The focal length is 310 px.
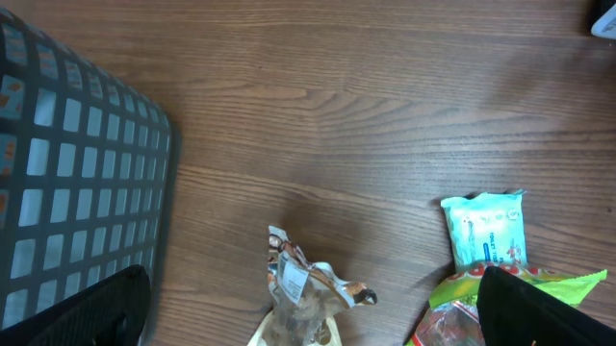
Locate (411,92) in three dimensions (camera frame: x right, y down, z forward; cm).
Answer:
(12.4, -9.9, 37.9)

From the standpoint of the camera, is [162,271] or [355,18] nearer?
[355,18]

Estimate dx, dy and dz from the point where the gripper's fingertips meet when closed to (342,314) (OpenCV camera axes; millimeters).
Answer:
(41, 138, 284)

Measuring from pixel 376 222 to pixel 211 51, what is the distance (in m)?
0.32

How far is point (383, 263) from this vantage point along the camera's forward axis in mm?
374

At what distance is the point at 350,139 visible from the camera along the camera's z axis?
0.39 meters

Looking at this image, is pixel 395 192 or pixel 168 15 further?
pixel 168 15

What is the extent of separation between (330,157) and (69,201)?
0.870 feet

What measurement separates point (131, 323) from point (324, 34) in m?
0.40

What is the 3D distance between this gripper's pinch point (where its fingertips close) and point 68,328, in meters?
0.06

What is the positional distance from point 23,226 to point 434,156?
38.3 centimetres

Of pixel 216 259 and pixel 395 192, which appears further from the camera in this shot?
pixel 216 259

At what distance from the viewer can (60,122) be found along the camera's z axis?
8.97 inches

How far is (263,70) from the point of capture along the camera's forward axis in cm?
41.5

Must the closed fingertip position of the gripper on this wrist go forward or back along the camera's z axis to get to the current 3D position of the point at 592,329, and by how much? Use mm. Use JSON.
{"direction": "back", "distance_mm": 35}

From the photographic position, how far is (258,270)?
402 millimetres

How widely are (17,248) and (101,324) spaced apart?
0.21 m

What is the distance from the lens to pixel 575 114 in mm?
346

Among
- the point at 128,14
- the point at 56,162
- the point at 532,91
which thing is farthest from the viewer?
the point at 128,14

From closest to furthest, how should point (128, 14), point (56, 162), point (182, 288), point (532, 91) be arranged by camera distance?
point (56, 162) → point (532, 91) → point (182, 288) → point (128, 14)

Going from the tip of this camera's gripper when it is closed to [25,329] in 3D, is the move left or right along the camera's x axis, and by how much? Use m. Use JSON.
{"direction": "left", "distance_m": 0.052}

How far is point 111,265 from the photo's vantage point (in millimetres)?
304

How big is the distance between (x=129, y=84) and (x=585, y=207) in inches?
23.54

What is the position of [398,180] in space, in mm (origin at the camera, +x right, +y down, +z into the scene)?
(107, 7, 376)

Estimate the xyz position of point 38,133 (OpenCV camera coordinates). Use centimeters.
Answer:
(-18.6, -2.8, 21.3)

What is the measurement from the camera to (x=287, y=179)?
40.1 cm

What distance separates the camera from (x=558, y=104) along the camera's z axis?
13.77 inches
